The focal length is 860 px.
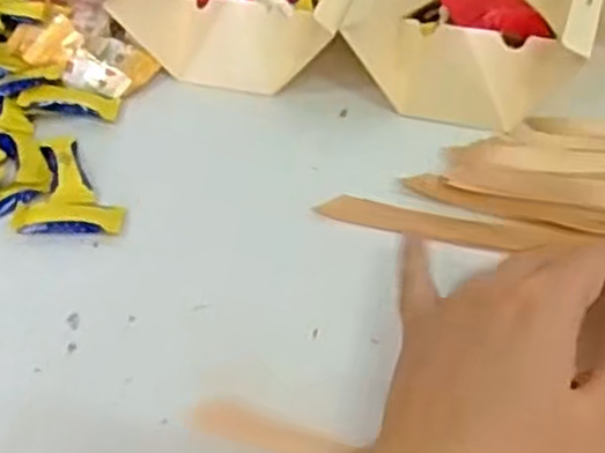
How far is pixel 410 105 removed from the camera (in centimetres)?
56.4

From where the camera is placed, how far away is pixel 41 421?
1.393ft

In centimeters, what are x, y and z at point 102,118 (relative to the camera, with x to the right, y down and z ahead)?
(-13.5, -7.3, 57.4)

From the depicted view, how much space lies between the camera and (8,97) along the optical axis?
57.7 cm

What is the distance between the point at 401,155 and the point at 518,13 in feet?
0.42

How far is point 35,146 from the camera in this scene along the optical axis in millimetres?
547

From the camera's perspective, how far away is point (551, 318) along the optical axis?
33.2 centimetres

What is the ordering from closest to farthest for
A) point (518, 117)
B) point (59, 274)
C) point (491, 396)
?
point (491, 396) < point (59, 274) < point (518, 117)

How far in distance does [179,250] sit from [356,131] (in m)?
0.15

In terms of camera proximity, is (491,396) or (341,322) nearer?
(491,396)

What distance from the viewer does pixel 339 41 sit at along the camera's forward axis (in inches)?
21.25

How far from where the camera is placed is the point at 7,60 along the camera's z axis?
612 millimetres

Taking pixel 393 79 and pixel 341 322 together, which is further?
pixel 393 79

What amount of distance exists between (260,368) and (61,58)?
0.28 meters

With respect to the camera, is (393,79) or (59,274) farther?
(393,79)

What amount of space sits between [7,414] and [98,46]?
0.28 m

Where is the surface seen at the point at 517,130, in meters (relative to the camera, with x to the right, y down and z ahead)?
(0.137, -0.062, 0.549)

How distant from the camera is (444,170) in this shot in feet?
1.72

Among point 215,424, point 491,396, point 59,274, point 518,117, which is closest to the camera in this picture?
point 491,396

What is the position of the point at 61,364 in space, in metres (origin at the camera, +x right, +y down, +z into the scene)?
(-0.126, 0.072, 0.446)

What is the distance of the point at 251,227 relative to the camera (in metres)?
0.50

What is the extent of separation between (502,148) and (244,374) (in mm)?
221

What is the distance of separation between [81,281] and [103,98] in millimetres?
152
